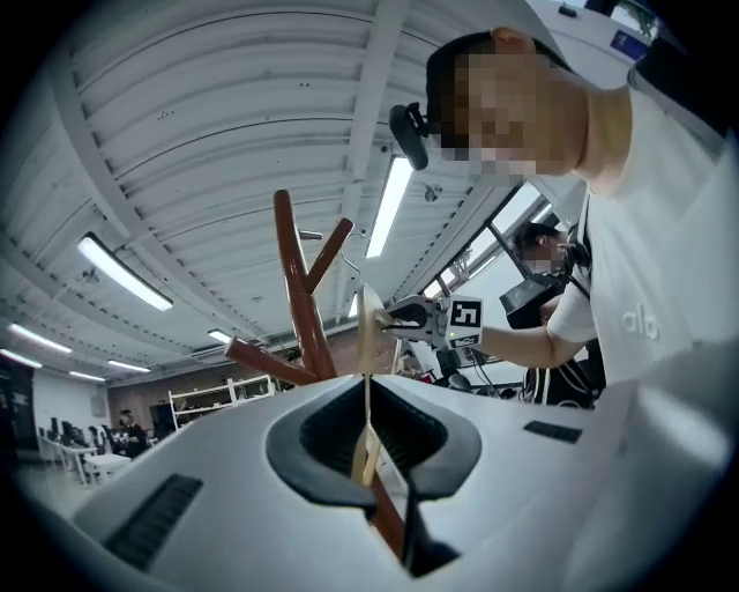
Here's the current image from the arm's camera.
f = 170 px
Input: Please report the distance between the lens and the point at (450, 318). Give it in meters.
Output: 0.29 metres
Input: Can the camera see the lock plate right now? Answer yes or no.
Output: no
